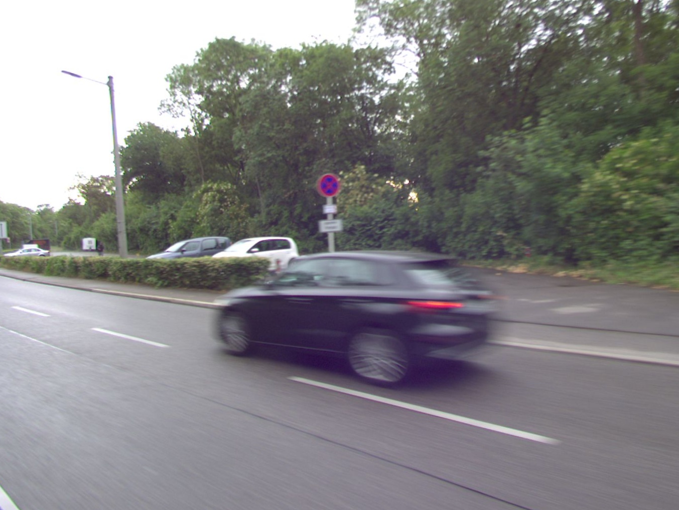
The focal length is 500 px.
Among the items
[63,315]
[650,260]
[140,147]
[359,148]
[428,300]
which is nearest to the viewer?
[428,300]

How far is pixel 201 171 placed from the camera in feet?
173

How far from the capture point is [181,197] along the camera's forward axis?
177ft

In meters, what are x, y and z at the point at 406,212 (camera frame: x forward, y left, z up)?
(25.79, -3.51, 2.14)

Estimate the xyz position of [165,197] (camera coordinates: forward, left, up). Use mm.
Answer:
(61094, 20750, 6790)

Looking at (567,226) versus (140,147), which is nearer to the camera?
(567,226)

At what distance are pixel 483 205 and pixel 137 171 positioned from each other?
51023mm

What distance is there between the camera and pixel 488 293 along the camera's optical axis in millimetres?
4526

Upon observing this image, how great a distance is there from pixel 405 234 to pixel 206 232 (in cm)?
2064

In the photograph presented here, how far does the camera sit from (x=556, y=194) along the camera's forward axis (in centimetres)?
1683

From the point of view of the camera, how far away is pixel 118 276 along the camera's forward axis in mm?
20781

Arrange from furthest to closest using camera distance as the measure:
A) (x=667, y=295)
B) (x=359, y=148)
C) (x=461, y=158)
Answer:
1. (x=359, y=148)
2. (x=461, y=158)
3. (x=667, y=295)

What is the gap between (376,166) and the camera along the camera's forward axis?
33605 millimetres

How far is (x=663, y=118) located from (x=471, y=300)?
16.5 metres

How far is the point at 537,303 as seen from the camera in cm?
448

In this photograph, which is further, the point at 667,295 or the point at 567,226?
the point at 567,226

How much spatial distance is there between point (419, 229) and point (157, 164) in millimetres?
42511

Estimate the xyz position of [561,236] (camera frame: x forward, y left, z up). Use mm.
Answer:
(17225, -7824, 615)

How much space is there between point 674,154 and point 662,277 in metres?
4.62

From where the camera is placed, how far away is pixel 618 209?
14.7m

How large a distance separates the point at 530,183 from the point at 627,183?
2953 mm

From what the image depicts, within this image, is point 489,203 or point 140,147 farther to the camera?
point 140,147

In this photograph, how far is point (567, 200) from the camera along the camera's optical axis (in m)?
16.7
